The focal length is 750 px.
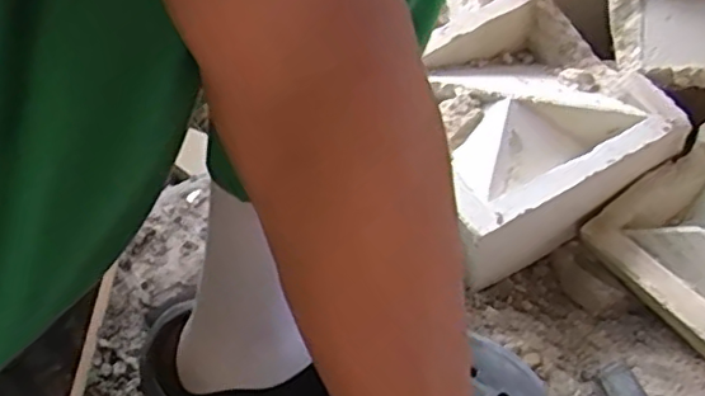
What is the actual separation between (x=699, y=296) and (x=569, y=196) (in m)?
0.132

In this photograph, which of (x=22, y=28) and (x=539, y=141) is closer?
(x=22, y=28)

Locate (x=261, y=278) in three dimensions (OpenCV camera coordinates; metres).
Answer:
(-0.050, 0.044, 0.403)

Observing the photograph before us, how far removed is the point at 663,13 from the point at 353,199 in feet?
1.548

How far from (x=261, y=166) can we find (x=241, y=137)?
0.011m

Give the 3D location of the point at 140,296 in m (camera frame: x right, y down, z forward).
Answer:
(-0.161, 0.075, 0.563)

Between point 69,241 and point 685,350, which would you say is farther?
point 685,350

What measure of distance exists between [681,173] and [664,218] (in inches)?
1.53

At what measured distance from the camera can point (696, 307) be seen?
1.766 ft

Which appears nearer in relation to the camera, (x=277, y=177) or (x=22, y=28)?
(x=277, y=177)

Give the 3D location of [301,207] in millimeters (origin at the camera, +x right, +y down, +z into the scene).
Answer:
(-17, 3, 243)

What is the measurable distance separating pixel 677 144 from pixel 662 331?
5.83 inches

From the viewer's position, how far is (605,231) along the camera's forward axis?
604 mm

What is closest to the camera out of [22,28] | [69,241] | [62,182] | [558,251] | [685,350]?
[22,28]

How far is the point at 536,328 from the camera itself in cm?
61.1

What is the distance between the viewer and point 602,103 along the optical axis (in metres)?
0.621

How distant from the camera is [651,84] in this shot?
1.998 ft

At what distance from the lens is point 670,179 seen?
2.025ft

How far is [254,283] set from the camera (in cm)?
40.7

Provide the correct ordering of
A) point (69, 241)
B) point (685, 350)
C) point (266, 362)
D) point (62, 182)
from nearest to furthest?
point (62, 182) < point (69, 241) < point (266, 362) < point (685, 350)

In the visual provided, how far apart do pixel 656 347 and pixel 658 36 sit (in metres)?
0.249

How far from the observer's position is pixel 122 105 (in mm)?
302

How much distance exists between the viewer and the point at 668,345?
58.7cm
